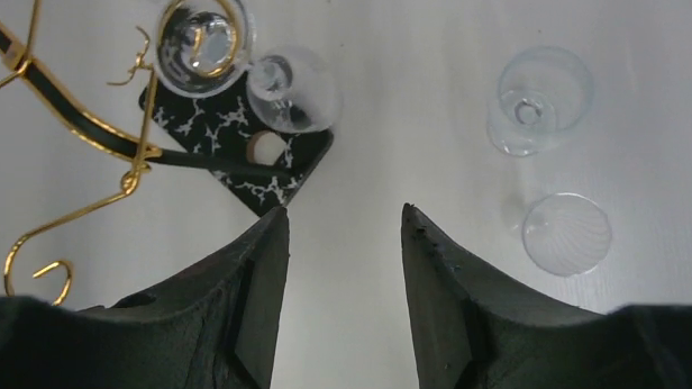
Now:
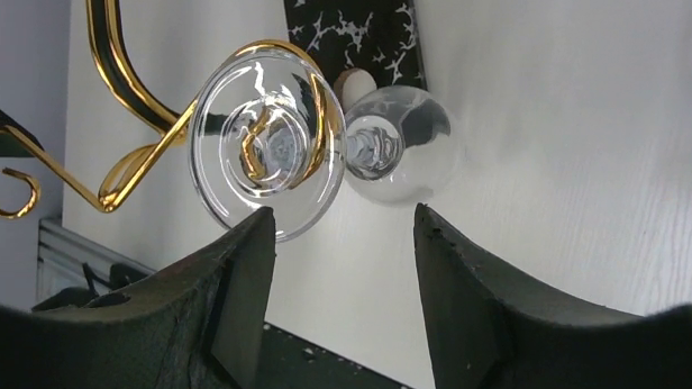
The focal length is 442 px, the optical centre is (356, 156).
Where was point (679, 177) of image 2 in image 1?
[477, 204]
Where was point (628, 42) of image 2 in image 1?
[421, 123]
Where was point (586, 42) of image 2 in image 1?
[396, 128]
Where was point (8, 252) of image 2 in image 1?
out of view
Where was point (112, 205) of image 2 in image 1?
moved
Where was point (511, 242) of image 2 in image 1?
[385, 284]
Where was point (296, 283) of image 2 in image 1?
hidden
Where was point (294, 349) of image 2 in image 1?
out of view
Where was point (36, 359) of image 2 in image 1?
on the gripper
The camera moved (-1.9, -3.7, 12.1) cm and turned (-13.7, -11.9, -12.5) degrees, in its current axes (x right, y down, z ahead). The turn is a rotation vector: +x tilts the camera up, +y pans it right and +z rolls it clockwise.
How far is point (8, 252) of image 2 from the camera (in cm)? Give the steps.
In image 1: out of view, so can't triangulate
Depth ≈ 73.0 cm
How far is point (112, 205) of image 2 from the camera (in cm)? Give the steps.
In image 1: it moved, so can't triangulate
Depth ≈ 21.1 cm
